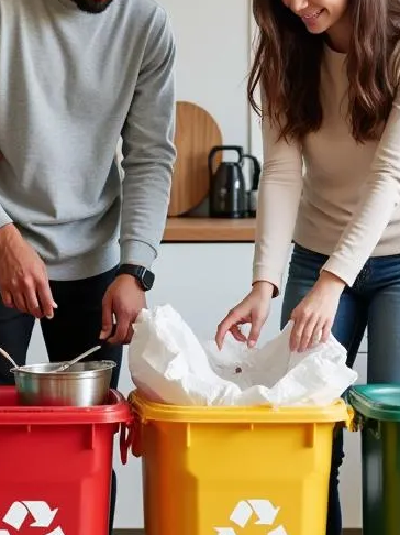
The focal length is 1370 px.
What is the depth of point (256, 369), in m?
2.182
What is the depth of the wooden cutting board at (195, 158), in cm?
382.4
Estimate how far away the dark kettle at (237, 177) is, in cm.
373.2
